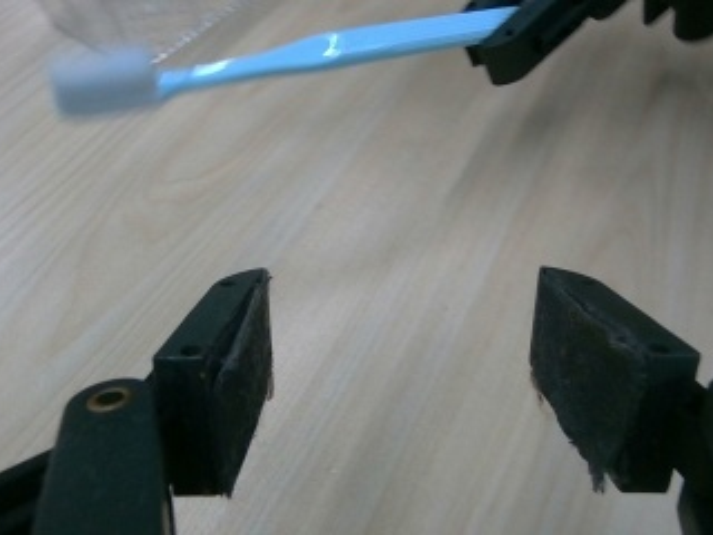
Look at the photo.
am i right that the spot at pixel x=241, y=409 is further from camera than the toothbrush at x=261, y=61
No
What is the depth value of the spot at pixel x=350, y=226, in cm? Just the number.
21.5
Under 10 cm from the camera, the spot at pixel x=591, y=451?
Yes
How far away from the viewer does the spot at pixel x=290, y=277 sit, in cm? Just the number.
20.2
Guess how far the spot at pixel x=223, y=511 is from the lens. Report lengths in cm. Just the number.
15.8
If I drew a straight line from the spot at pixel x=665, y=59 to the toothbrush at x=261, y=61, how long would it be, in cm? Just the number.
24.7
